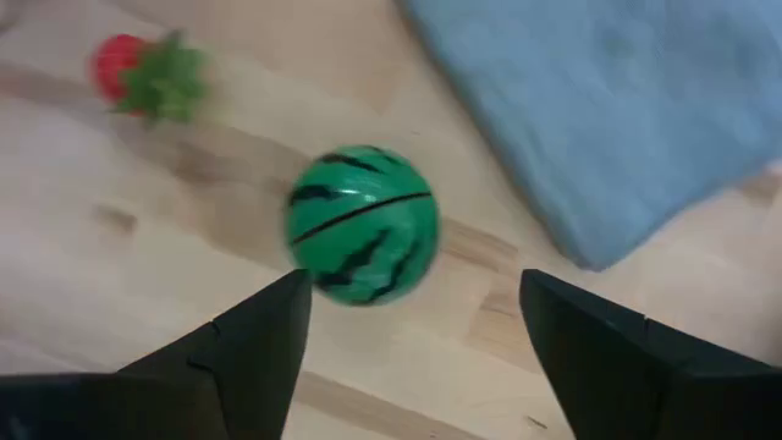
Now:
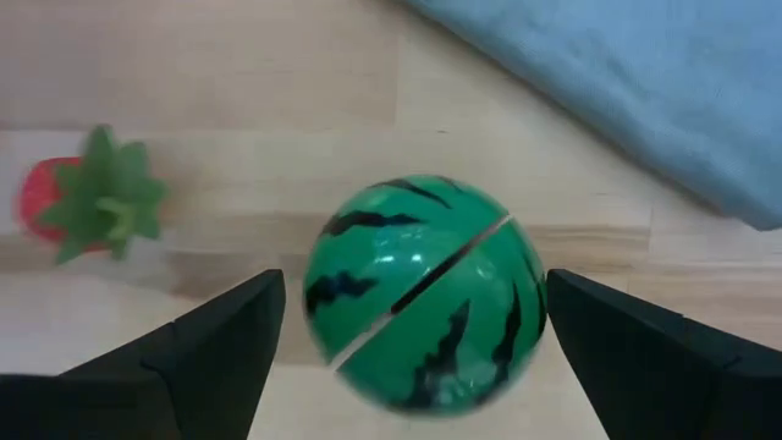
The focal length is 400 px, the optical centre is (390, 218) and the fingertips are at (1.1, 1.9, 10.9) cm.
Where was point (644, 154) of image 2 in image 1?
[532, 198]
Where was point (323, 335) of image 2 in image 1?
[296, 218]
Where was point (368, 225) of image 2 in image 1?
[348, 164]
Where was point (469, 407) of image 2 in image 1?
[364, 299]
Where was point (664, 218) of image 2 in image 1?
[529, 244]
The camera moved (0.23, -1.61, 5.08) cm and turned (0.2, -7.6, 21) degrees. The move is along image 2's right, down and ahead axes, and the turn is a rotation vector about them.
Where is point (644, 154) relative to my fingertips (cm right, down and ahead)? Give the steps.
Same point in image 1: (532, 198)
Lens distortion: small
With the camera's turn undone = (532, 198) rotated by (-0.2, 7.6, -21) degrees = (576, 136)
Shift in x = 576 - 644 = -68 px
Pixels from centre = 576 - 390 = 186 px
Depth = (focal length * move right - pixels from centre * move ahead) / shift = (400 * 0.23 - 186 * 5.08) / (-68) = (92 - 944.88) / (-68) = -852.88 / (-68) = 12.5 cm
Right of the camera: about 8.1 cm
Down from the camera: about -2.0 cm
From the fingertips = (right, down, depth) - fingertips = (8.1, -2.0, 12.5) - (1.1, 1.9, 10.9) = (7.0, -3.9, 1.6) cm
Would closing now pinch that exact spot? no
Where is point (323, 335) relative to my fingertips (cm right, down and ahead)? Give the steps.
Same point in image 1: (296, 218)
Lens distortion: small
With the camera's turn undone = (296, 218) rotated by (-0.2, 7.6, -21) degrees = (356, 243)
Shift in y = 243 - 335 = -92 px
Pixels from centre = 243 - 218 = 25 px
Depth = (focal length * move down - pixels from centre * move ahead) / shift = (400 * (-1.61) - 25 * 5.08) / (-92) = (-644 - 127) / (-92) = -771 / (-92) = 8.4 cm
Right of the camera = (x - centre x) * depth / focal length = (323 - 390) * 8.4 / 400 = -1.4 cm
Down from the camera = (y - centre y) * depth / focal length = (335 - 218) * 8.4 / 400 = 2.5 cm
From the fingertips = (right, down, depth) - fingertips = (-1.4, 2.5, 8.4) - (1.1, 1.9, 10.9) = (-2.5, 0.6, -2.5) cm
Would closing now pinch that exact spot? maybe
